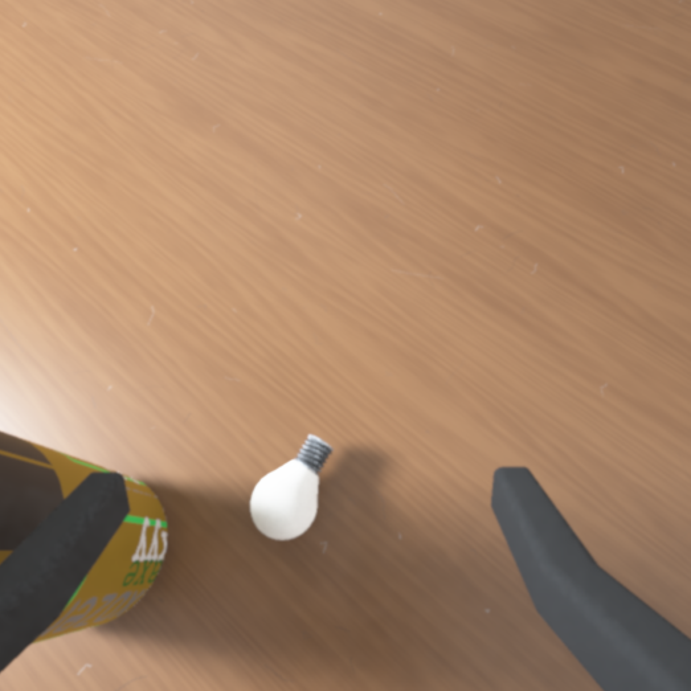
- How far is it from the surface at x=510, y=66 over to the bulb at x=290, y=493?
- 284 mm.
- How far is the surface at x=494, y=339 from where the picture was taken?
- 218 mm.
- Where along the depth axis is the bulb at x=290, y=493, counting from the camera?
- 170 mm.
- Less than 100 mm between the lens and the surface at x=424, y=178? (yes/no)
- No.
- What's the distance between the surface at x=624, y=242 and the surface at x=309, y=497?
- 198 mm.
- How far does the surface at x=413, y=182 lie from the point of view of this shot?
- 256 mm.
- Compute the depth of the surface at x=524, y=200 in camera coordinates.
- 250 mm.
- How far is the surface at x=309, y=497 from where the picture was taken?
- 173 mm.
